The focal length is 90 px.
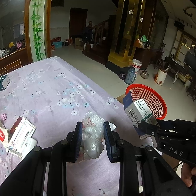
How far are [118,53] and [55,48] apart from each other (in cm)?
300.6

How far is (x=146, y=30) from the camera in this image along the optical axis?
1890 mm

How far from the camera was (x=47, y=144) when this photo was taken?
0.199m

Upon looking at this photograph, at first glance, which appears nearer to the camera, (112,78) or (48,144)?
(48,144)

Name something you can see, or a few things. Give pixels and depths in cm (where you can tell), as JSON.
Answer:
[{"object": "tissue box", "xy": [0, 83]}, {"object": "table", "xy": [51, 78], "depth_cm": 41.7}, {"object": "white flat carton", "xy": [21, 135], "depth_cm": 17.4}]

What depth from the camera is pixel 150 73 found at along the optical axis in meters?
2.619

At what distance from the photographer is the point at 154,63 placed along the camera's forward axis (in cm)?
344.8

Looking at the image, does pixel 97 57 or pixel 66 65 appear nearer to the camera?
pixel 66 65

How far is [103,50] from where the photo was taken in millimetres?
2612

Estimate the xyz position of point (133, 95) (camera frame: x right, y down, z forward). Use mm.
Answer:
(180, -12, 443)

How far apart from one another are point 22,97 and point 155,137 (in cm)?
46.1

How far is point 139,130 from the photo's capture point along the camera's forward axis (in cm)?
16.2

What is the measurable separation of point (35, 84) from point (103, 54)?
246.7cm

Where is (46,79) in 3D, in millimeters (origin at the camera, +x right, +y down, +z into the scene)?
(-256, -94, 407)

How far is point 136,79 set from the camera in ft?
6.961

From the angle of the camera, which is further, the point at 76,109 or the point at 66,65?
the point at 66,65

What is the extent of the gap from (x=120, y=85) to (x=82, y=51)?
2256mm

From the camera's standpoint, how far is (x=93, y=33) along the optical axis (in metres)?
2.675
